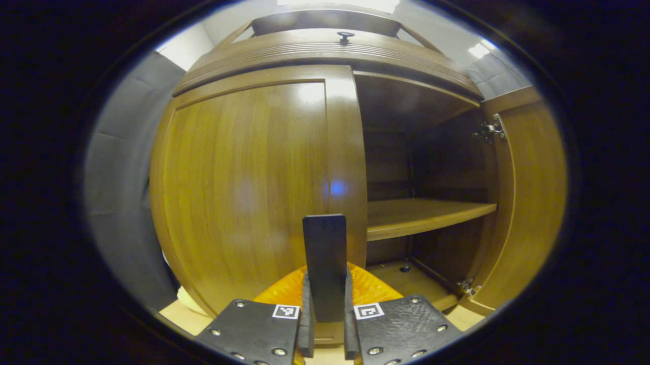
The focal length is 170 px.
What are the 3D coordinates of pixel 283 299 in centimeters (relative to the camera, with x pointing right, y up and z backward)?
(-2.6, -8.5, -7.6)

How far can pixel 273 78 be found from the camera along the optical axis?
14.9cm

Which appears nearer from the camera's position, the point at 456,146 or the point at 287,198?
the point at 287,198

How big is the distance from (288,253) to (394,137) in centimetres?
52.0

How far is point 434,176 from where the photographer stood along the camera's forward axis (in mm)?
395

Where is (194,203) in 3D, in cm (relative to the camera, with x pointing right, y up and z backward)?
(-14.8, -2.5, -14.0)

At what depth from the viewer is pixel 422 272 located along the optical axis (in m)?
0.37

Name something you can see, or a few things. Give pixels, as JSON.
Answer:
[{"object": "shelf", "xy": [421, 215]}, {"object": "wooden shoe cabinet", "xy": [325, 48]}]

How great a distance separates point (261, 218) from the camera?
5.90 inches

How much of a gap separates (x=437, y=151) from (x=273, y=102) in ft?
1.44

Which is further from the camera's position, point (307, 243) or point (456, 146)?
point (456, 146)

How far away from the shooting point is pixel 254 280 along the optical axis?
0.15m

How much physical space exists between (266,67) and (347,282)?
27.9 centimetres

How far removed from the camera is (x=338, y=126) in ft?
0.52

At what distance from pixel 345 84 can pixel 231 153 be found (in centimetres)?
15.6

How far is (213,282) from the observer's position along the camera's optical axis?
0.457 feet

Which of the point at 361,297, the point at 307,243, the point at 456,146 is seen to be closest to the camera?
the point at 361,297

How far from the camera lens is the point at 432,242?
1.263 ft
